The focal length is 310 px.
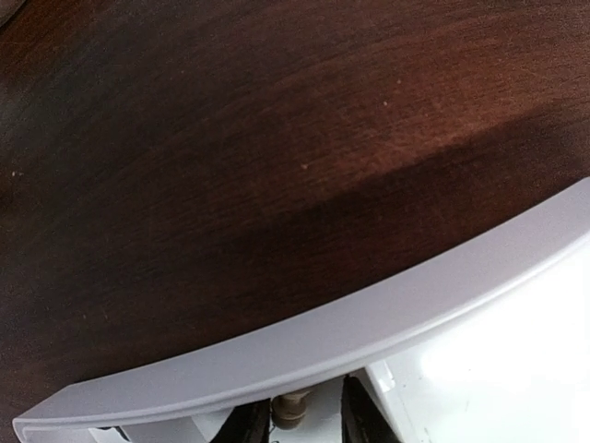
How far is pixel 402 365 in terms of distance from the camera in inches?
3.55

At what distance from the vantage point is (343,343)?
6.1cm

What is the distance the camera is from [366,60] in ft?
0.290

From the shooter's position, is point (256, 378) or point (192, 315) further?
point (192, 315)

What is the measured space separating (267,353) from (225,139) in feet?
0.220

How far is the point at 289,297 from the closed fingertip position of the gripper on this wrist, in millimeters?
32

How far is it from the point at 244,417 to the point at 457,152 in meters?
0.097

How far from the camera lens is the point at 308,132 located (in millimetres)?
93

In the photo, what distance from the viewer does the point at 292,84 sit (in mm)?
92

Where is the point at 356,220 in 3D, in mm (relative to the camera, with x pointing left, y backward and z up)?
(-16, -93, 3)

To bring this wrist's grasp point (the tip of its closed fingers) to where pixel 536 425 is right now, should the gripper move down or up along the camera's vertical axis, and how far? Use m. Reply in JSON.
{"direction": "down", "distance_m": 0.026}

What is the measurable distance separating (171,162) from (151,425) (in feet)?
0.311

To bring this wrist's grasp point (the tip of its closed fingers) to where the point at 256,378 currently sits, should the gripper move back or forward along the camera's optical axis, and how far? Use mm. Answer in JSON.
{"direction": "back", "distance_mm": 32}

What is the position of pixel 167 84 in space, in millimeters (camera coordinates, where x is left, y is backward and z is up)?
(50, -98, 54)

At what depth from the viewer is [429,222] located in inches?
3.54

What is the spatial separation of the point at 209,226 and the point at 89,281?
6.5 centimetres

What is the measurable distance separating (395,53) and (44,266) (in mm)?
176

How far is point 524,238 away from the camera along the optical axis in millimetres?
64

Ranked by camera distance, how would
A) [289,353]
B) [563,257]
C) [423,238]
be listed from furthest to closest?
1. [423,238]
2. [289,353]
3. [563,257]

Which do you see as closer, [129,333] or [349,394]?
[349,394]

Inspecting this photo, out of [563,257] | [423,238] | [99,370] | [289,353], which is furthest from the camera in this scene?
[99,370]

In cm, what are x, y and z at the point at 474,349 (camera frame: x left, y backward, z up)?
(-5.6, -8.6, -3.9)

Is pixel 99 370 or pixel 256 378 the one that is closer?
pixel 256 378

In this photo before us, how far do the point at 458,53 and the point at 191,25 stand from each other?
97mm

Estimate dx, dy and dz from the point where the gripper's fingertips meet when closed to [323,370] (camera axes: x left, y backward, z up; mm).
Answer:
(-3, 38, 26)

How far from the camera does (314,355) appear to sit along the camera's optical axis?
0.198 ft

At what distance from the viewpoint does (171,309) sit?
105 mm
